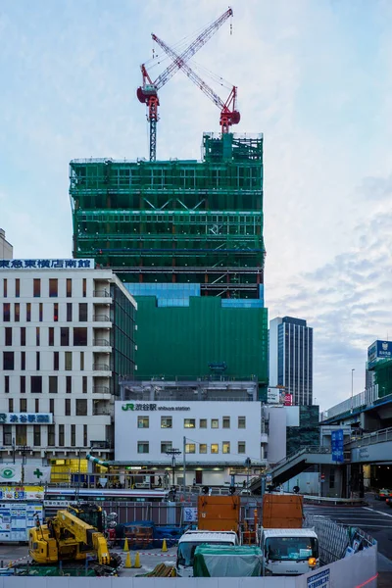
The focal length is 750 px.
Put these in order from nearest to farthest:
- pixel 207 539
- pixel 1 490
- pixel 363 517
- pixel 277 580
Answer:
pixel 277 580
pixel 207 539
pixel 1 490
pixel 363 517

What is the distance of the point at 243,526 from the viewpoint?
45.4 m

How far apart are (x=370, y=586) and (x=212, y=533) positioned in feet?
22.1

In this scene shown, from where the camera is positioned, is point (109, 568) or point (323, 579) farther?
point (109, 568)

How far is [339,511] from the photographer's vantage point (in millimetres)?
73062

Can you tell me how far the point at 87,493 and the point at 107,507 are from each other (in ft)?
5.64

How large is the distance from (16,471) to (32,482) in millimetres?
2150

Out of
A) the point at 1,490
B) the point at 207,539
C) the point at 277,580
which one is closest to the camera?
the point at 277,580

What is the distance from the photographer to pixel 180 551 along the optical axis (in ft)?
95.0

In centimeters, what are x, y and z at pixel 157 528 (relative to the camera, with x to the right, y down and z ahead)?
(-258, 1567, 5038)

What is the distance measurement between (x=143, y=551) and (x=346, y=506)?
38814 millimetres

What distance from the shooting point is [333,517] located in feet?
216

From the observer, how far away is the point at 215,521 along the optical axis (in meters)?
40.8

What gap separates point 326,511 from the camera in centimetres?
7331

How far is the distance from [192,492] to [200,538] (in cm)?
4067

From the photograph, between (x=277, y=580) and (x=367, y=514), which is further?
(x=367, y=514)

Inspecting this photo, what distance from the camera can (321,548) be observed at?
40062 millimetres

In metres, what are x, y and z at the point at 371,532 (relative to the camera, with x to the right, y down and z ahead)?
(13.16, 17.85, 56.44)

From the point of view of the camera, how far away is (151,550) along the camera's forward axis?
154 feet

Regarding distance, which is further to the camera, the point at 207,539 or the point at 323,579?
the point at 207,539

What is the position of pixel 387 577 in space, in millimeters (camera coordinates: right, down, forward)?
(9267, 13723, 36500)

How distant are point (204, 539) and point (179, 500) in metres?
27.5

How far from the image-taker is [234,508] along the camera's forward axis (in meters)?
41.1
